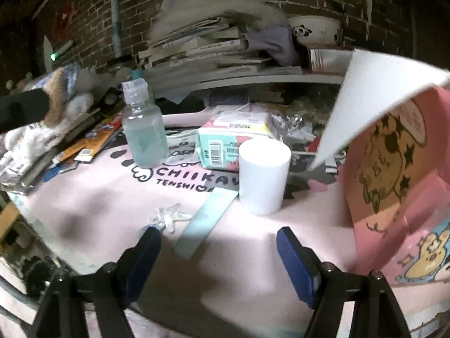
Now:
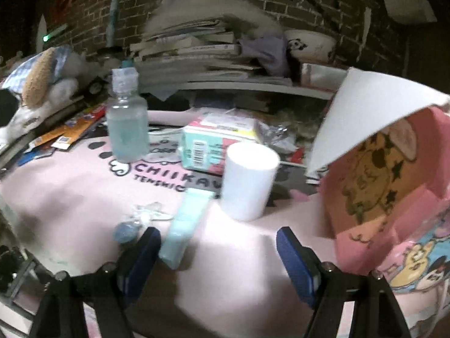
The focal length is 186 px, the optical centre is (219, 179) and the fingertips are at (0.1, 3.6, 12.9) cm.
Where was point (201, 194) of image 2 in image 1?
[219, 193]
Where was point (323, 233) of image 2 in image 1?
[342, 222]
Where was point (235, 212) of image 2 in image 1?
[253, 207]
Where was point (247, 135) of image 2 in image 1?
[259, 131]
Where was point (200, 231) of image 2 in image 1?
[218, 228]
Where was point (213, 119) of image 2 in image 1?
[225, 118]
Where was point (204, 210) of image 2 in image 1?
[223, 207]
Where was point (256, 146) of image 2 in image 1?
[268, 141]
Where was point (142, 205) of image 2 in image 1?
[164, 207]
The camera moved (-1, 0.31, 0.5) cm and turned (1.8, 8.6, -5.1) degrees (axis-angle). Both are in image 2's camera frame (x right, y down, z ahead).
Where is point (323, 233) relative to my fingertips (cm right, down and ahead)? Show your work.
Match in image 1: (342, 222)
Lens distortion: too large to triangulate
Depth ≈ 14.2 cm
Right of the camera ≈ 9.2 cm
Down from the camera ≈ 4.8 cm
Offset = (right, down, depth) - fingertips = (9.2, 4.8, 14.2) - (0.1, 3.6, 12.9) = (9.1, 1.2, 1.3) cm
Between the fingers? no
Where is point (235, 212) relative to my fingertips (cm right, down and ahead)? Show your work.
Match in image 1: (253, 207)
Lens distortion: small
Corrected for the turn = (253, 207) rotated by (-1.8, -8.6, 5.1) degrees = (222, 214)
Parallax in x = 222 - 235 = -13 px
Pixels from centre = 222 - 219 = 3 px
Depth = (focal length × move right - pixels from centre × move ahead) / parallax = (186 × (-1) - 3 × 0.5) / (-13) = (-186 - 1.5) / (-13) = -187.5 / (-13) = 14.4 cm
Right of the camera = (x - centre x) × depth / focal length = (235 - 219) × 14.4 / 186 = 1.2 cm
Down from the camera = (y - centre y) × depth / focal length = (212 - 179) × 14.4 / 186 = 2.6 cm
Offset = (right, down, depth) - fingertips = (1.2, 2.6, 14.4) - (0.1, 3.6, 12.9) = (1.1, -1.0, 1.5) cm
Between the fingers? no
